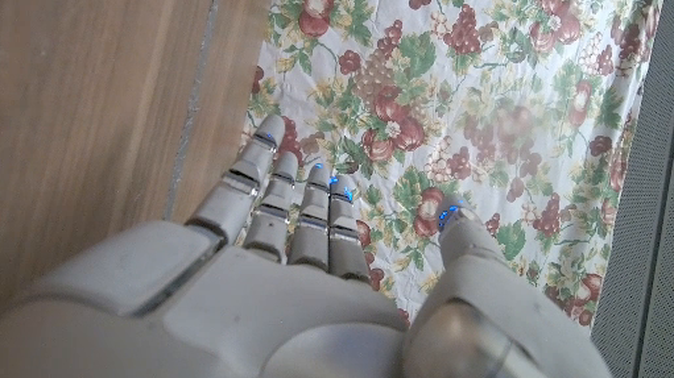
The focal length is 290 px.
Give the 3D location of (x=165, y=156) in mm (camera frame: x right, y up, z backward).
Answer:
(-137, 24, -246)

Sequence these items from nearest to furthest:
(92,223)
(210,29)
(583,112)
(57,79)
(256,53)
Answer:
(57,79), (92,223), (210,29), (256,53), (583,112)

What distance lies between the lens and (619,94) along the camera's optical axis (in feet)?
2.110

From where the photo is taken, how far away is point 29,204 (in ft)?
0.420

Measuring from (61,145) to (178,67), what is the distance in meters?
0.121

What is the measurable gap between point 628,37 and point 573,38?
149 mm

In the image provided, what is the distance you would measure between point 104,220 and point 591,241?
0.873 metres

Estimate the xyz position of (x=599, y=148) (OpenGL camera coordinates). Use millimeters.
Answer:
(603, 87, -647)

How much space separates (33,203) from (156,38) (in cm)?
11.6

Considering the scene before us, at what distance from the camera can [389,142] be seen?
57.9 cm

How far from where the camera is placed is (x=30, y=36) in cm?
11.3

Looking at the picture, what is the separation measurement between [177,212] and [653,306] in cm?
158.7

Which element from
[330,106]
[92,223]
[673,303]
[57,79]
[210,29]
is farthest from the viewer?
[673,303]

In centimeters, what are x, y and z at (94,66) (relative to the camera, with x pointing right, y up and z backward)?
(-11.5, 5.4, -14.8)

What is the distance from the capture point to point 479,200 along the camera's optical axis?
2.008 feet

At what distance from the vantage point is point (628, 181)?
46.94 inches

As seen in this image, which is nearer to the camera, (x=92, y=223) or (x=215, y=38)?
(x=92, y=223)

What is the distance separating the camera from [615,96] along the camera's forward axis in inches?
25.38

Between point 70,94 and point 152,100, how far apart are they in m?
0.073

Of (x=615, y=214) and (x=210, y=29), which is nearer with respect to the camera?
(x=210, y=29)

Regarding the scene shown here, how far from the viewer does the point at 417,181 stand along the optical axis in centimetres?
59.0

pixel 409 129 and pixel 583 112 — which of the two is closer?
pixel 409 129

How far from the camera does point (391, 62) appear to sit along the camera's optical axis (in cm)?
57.4
